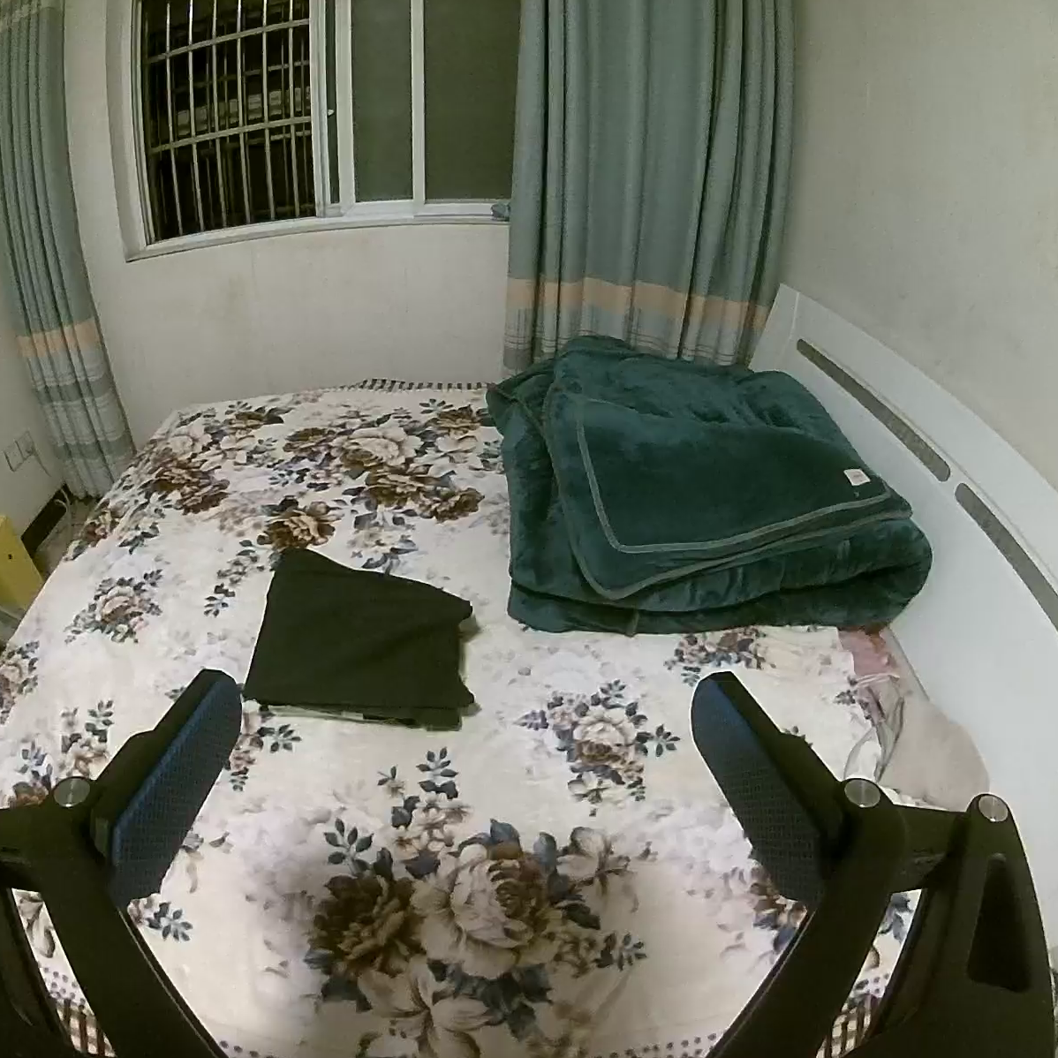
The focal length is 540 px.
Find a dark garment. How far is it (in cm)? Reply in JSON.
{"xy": [348, 642], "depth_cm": 75.7}
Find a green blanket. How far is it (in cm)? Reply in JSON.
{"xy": [677, 494], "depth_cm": 80.4}
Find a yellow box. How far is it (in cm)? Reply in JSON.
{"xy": [0, 570], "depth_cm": 128.3}
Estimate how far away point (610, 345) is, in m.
1.410
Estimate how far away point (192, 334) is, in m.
1.715
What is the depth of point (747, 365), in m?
1.649
